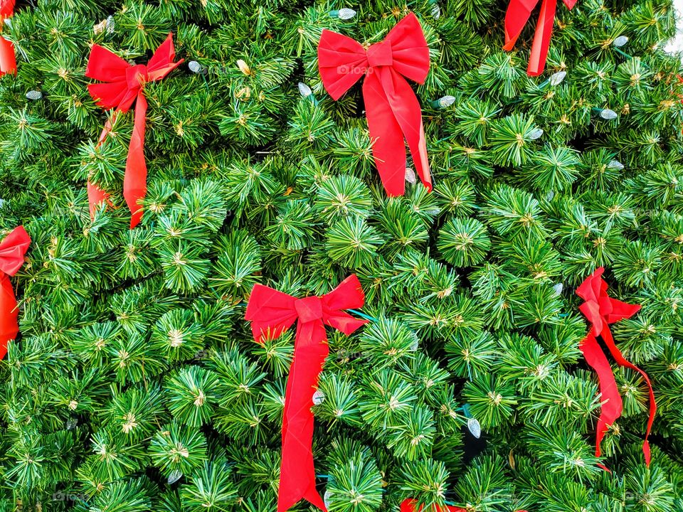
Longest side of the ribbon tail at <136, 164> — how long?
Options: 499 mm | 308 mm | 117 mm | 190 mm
190 mm
